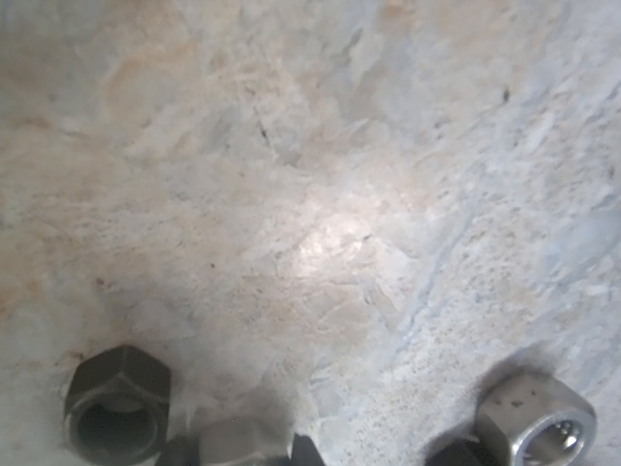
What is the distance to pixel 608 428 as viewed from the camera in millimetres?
140

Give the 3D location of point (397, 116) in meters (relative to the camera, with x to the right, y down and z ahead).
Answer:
(0.016, -0.021, 0.079)

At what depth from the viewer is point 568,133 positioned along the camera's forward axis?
0.094m

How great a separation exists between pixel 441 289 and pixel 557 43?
0.052 meters

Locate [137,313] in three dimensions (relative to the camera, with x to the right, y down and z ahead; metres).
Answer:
(-0.036, 0.016, 0.073)

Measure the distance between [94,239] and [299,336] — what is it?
0.162ft

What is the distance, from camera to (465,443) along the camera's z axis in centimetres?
11.9

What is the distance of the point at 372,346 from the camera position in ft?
0.320

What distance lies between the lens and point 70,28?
0.054m

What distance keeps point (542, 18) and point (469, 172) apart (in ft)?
0.094

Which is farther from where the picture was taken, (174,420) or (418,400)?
(418,400)

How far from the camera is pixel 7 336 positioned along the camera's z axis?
66 mm

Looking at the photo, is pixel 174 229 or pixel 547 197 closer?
pixel 174 229

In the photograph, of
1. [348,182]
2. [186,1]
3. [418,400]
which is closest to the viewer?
[186,1]

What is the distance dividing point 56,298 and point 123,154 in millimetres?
31

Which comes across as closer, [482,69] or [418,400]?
[482,69]

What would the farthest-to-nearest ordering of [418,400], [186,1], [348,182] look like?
[418,400] > [348,182] > [186,1]

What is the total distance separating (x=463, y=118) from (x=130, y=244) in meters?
0.071

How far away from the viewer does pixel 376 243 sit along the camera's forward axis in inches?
3.45

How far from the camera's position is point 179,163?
0.067 metres

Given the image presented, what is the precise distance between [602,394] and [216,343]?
0.394 ft

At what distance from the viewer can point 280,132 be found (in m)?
0.072

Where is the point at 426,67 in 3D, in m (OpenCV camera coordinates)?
(0.021, -0.029, 0.078)
